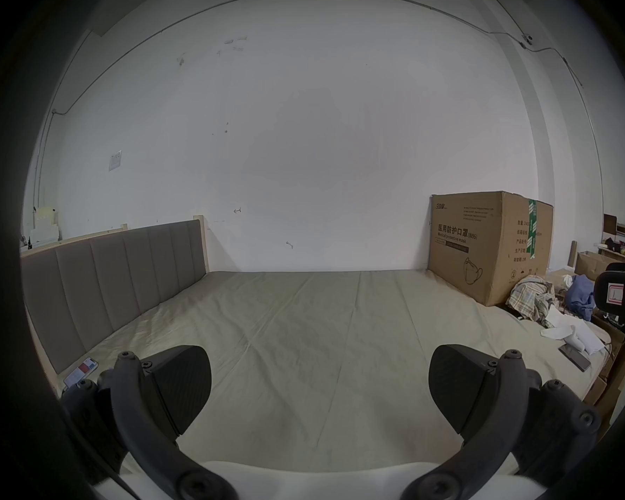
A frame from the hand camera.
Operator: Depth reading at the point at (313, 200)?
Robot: 116.4 cm
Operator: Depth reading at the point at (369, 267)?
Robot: 123.0 cm
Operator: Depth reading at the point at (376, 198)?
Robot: 114.3 cm
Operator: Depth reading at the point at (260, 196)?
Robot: 117.4 cm
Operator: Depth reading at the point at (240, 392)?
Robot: 34.7 cm
